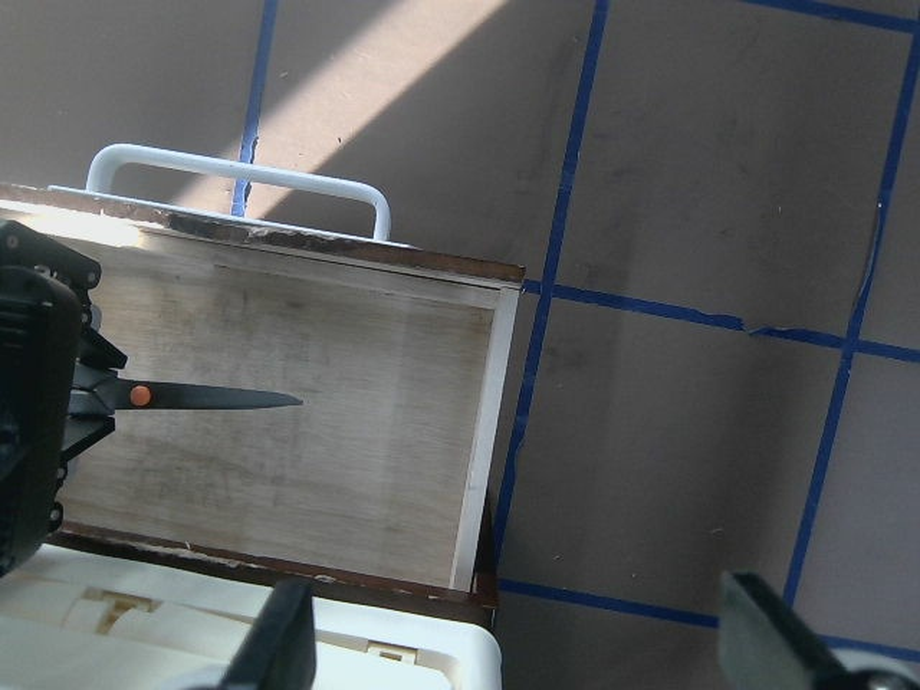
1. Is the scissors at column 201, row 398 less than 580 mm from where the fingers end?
yes
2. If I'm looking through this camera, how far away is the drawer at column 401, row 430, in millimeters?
396
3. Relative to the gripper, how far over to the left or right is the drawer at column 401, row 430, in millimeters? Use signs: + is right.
-50
